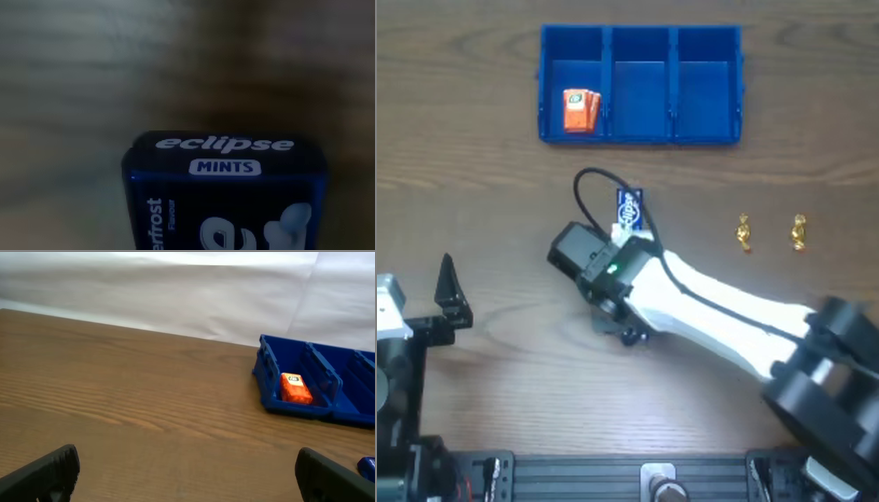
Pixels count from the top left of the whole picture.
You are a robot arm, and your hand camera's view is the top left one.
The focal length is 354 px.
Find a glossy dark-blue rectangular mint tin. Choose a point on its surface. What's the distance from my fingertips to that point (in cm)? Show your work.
Where the fingertips would meet: at (234, 246), depth ≈ 9.9 cm
Glossy dark-blue rectangular mint tin: at (226, 199), depth ≈ 6.1 cm
Forward = object depth - fingertip depth = 6.1 - 9.9 = -3.8 cm
Right of the fingertips ≈ -0.1 cm
Down from the fingertips ≈ -2.0 cm
Straight-line distance = √(forward² + right² + down²) = √((-3.8)² + (-0.1)² + (-2.0)²) = 4.3 cm
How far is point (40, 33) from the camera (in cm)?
9.5
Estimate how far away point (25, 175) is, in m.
0.10
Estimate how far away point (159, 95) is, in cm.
10.0
